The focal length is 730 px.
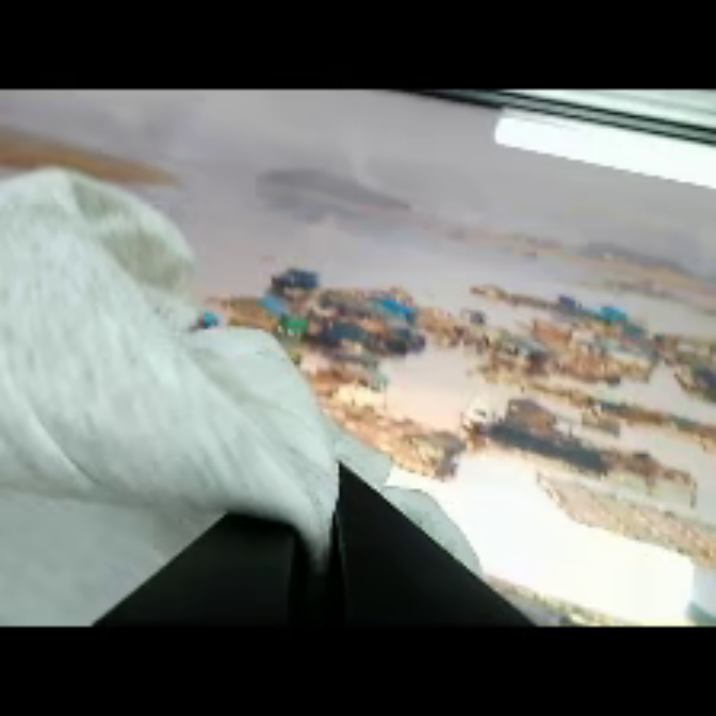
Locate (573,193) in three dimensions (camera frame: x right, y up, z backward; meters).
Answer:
(0.277, 0.215, -0.777)

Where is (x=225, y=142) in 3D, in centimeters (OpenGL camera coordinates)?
(-9.8, 29.1, -83.9)

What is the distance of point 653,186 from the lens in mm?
775

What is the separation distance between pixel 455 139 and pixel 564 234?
0.176 metres

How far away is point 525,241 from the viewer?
0.742 meters

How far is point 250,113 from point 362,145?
5.58 inches

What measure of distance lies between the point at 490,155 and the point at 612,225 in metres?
0.155

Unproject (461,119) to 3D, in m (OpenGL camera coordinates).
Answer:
(0.172, 0.316, -0.839)

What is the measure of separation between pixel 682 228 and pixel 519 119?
0.220 metres

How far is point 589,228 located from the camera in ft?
2.459

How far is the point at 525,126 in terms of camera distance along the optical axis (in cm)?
82.9

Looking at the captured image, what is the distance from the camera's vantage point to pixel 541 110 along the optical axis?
83.8cm

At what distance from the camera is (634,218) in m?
0.754

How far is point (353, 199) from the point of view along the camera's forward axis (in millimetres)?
785

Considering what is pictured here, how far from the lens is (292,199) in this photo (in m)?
0.788

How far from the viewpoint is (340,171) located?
0.808 m

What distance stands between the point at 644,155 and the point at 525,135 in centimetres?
12.7

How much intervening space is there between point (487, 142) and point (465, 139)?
0.082 ft
